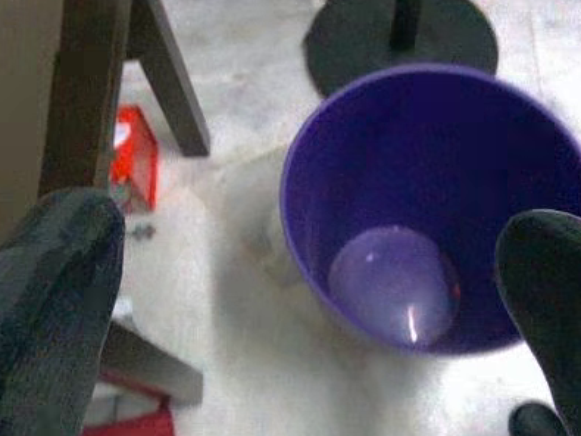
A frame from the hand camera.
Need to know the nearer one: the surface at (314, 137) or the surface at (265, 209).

The surface at (314, 137)

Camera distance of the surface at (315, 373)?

755 mm

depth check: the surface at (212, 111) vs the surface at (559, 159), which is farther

The surface at (212, 111)

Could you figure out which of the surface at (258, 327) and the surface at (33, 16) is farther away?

The surface at (258, 327)

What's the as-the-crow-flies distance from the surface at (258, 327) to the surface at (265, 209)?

165 mm

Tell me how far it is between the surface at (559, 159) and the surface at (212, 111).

520 mm

